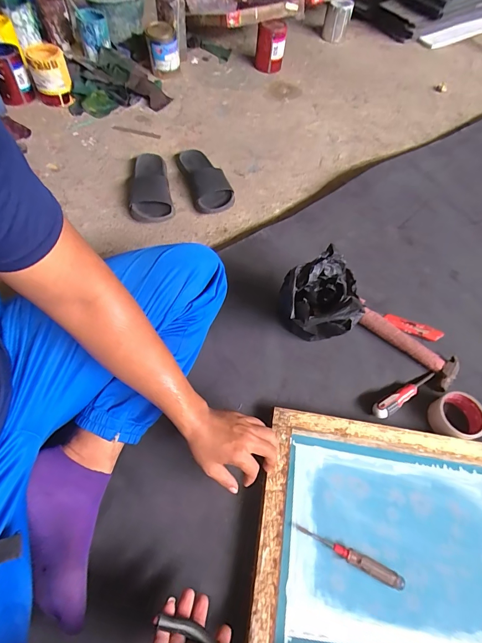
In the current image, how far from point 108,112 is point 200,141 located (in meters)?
0.286

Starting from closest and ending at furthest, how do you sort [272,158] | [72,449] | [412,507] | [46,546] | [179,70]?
[46,546], [72,449], [412,507], [272,158], [179,70]

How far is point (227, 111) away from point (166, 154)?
26.5 cm

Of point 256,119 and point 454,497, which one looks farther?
point 256,119

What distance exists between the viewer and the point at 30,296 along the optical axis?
1.217 ft

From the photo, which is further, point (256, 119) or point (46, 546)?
point (256, 119)

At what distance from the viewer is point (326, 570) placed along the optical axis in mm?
535

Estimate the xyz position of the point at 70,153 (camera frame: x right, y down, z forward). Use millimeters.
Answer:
(-478, -468, 970)

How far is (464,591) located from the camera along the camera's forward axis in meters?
0.537

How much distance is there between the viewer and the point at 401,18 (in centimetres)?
131.3

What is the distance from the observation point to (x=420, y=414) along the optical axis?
0.663 m

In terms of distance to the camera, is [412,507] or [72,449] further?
[412,507]

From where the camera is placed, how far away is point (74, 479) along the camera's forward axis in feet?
1.693

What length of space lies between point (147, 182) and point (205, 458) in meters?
0.701

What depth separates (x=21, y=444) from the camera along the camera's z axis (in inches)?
18.05

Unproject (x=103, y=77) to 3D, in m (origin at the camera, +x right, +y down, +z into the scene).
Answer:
(-0.412, -0.731, 1.043)

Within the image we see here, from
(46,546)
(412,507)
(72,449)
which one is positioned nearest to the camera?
(46,546)

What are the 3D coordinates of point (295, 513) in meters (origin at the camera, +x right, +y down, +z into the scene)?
(0.089, 0.314, 0.570)

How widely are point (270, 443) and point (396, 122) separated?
1.200m

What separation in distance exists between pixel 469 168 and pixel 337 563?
102.3 centimetres

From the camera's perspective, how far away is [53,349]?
1.681ft

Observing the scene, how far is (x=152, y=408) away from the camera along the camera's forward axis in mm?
597

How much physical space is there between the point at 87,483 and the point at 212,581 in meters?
0.236
